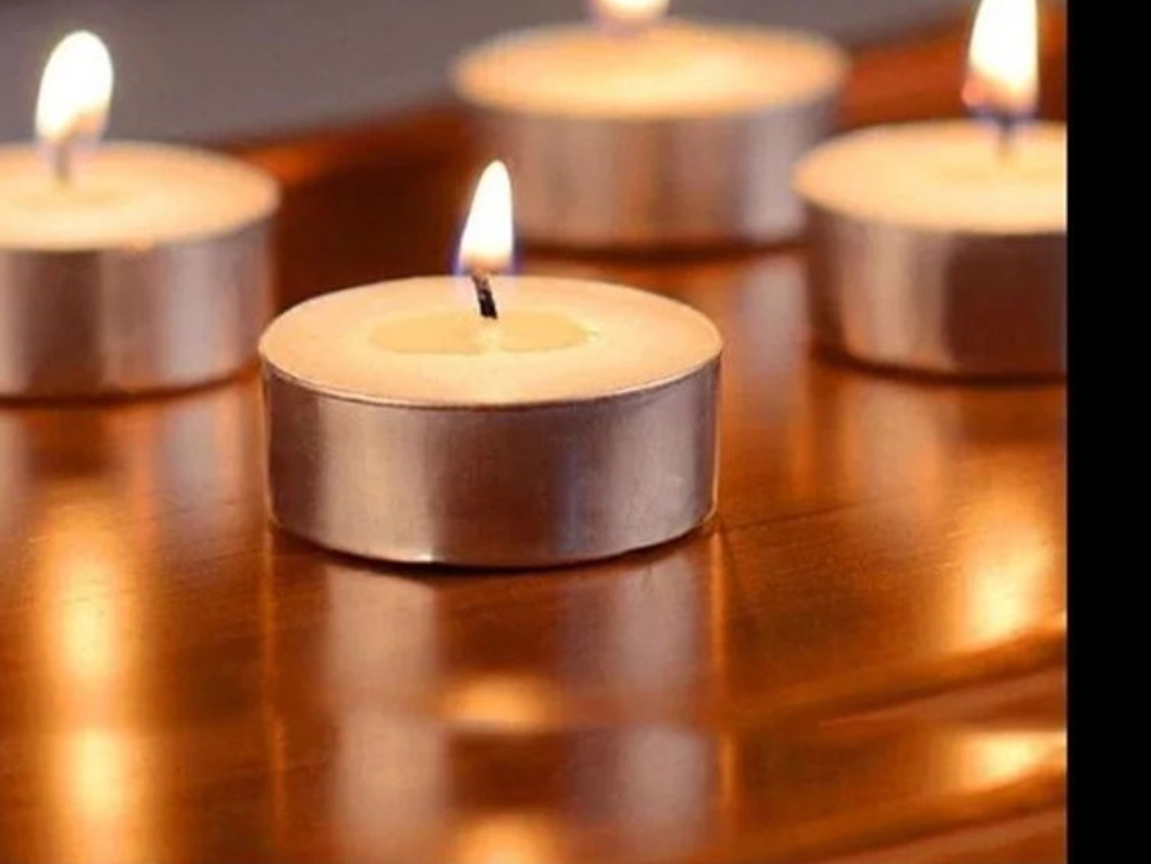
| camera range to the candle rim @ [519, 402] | 15.7 in |
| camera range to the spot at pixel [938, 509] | 16.8 in |
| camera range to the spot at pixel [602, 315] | 16.8 in |
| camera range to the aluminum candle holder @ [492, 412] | 15.7 in |
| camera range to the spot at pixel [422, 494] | 15.9 in |
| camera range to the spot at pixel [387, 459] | 15.8 in |
